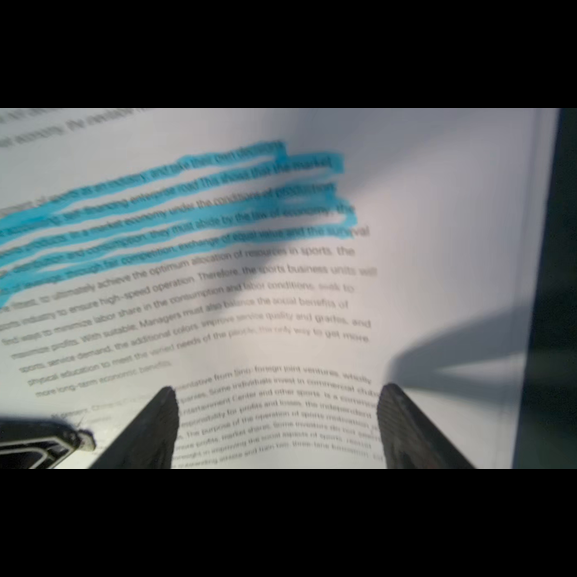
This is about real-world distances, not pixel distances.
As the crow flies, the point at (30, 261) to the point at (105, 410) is 7.2 cm.
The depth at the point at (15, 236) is 9.0 cm.
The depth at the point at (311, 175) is 7.7 cm.
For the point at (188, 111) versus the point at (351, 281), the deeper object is the point at (351, 281).
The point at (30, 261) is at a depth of 9.5 cm.
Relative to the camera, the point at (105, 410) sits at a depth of 13.3 cm.
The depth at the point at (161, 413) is 8.4 cm.
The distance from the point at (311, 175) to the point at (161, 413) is 7.8 cm.
